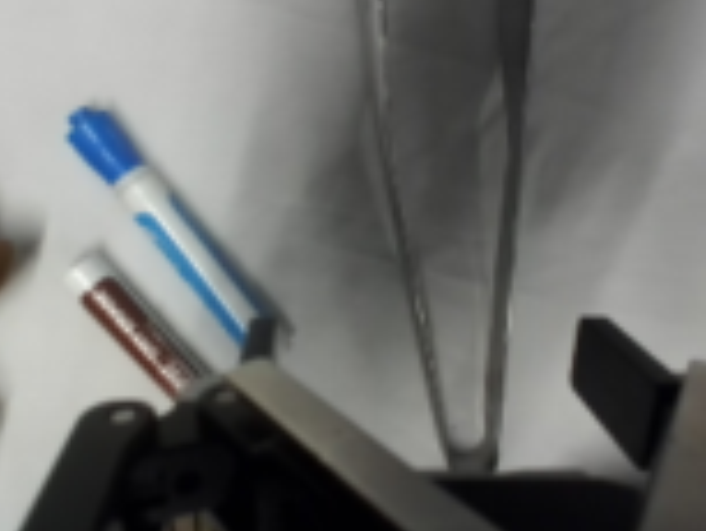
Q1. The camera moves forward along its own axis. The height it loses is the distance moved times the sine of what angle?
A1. 75 degrees

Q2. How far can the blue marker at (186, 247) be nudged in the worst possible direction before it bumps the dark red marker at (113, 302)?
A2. 0.02 m

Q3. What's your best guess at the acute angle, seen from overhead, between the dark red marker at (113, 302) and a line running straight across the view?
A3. 53 degrees

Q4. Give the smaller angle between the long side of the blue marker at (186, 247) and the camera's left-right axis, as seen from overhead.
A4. 54 degrees

